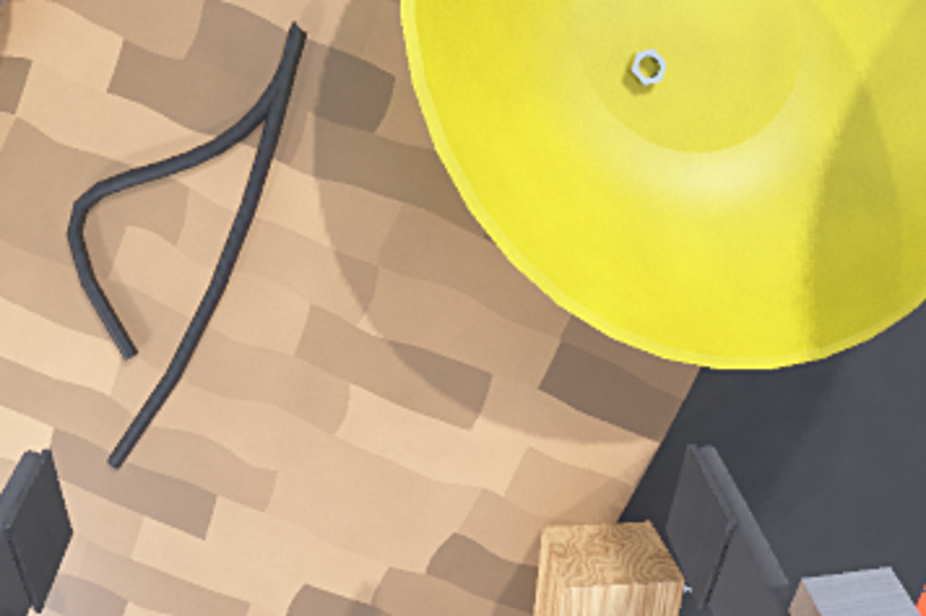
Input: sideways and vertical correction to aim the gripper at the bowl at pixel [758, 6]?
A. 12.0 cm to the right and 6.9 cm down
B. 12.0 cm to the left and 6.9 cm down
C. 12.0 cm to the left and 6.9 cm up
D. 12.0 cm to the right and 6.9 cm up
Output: D. 12.0 cm to the right and 6.9 cm up
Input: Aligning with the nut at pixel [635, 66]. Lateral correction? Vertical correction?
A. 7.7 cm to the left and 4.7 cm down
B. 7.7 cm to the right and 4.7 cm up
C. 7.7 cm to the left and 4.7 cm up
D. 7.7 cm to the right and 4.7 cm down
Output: B. 7.7 cm to the right and 4.7 cm up
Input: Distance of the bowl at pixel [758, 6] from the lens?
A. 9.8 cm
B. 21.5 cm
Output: B. 21.5 cm
